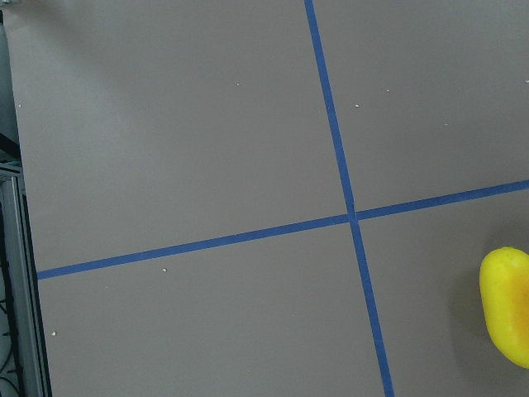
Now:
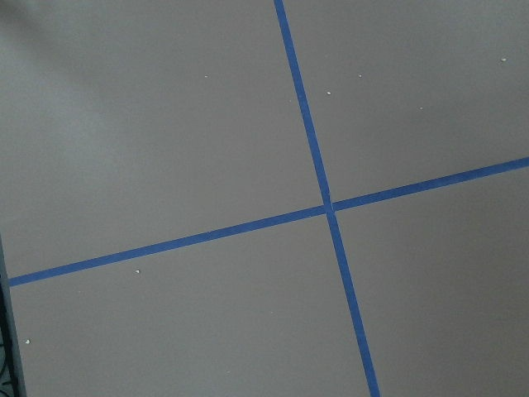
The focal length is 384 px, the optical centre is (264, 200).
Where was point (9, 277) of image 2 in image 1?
[38, 270]
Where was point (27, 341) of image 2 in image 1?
[53, 334]
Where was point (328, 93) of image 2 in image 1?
[356, 105]
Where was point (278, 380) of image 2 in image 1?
[297, 381]
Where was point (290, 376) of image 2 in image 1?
[309, 377]
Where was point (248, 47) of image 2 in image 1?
[280, 57]
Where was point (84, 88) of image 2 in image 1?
[118, 90]
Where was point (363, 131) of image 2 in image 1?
[388, 144]
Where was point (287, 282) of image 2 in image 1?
[309, 286]
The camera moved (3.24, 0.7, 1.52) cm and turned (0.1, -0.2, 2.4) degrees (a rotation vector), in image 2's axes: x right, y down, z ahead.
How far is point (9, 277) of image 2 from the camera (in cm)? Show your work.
Match in image 1: (38, 270)
Lens distortion: small
With the camera's turn undone = (38, 270) rotated by (-0.1, 0.2, -2.4) degrees = (43, 280)
Disparity in x = 43 - 9 = 34 px
Pixels from centre = 43 - 264 = -221 px
Depth = (focal length × move right - pixels from centre × move ahead) / disparity = (384 × 3.24 - (-221) × 1.52) / 34 = (1244.16 - (-335.92)) / 34 = 1580.08 / 34 = 46.5 cm
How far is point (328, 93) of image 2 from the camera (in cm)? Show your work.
Match in image 1: (356, 105)
Lens distortion: small
With the camera's turn undone = (356, 105) rotated by (-0.1, 0.2, -2.4) degrees = (353, 102)
Disparity in x = 353 - 328 = 25 px
Pixels from centre = 353 - 264 = 89 px
Depth = (focal length × move right - pixels from centre × move ahead) / disparity = (384 × 3.24 - 89 × 1.52) / 25 = (1244.16 - 135.28) / 25 = 1108.88 / 25 = 44.4 cm
